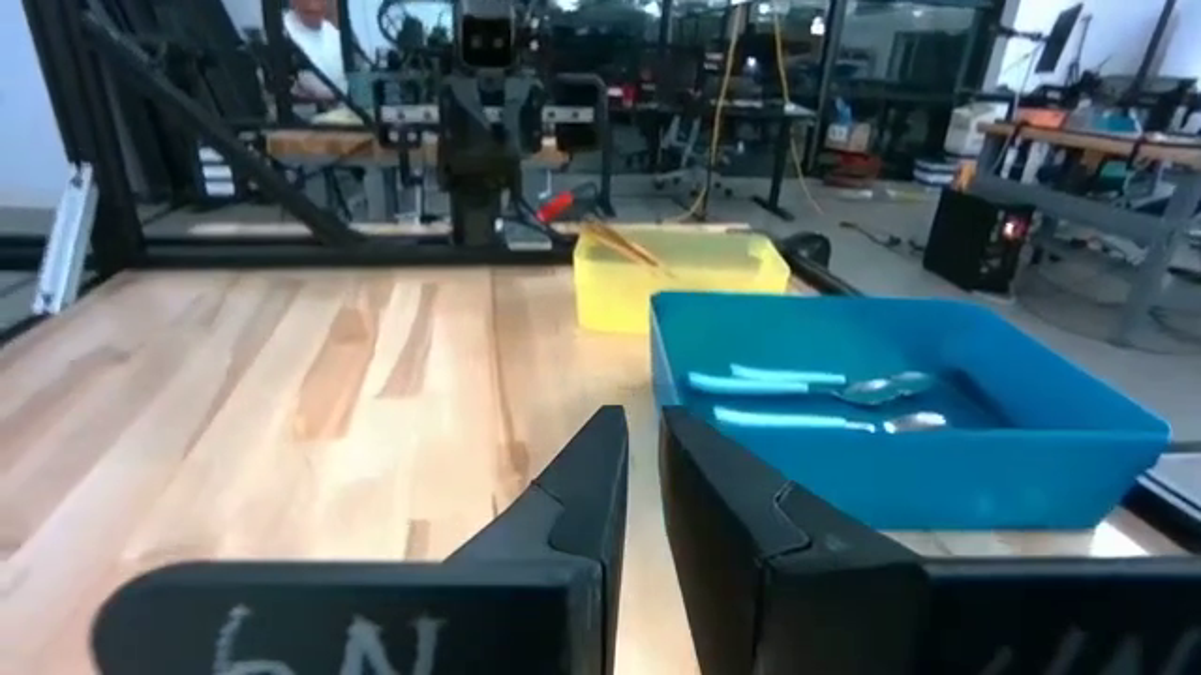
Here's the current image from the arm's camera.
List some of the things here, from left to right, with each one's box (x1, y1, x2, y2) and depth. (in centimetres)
- yellow plastic bin: [574, 227, 790, 334]; 52.7 cm
- wooden chopsticks: [584, 219, 666, 272]; 59.7 cm
- computer monitor: [625, 45, 706, 107]; 400.1 cm
- blue plastic bin: [651, 292, 1171, 529]; 29.4 cm
- spoon with blue handle: [687, 371, 935, 407]; 44.1 cm
- spoon with blue handle: [713, 407, 948, 435]; 40.0 cm
- computer monitor: [734, 28, 779, 90]; 453.4 cm
- black computer case: [923, 188, 1034, 294]; 319.7 cm
- computer monitor: [1036, 4, 1083, 73]; 354.4 cm

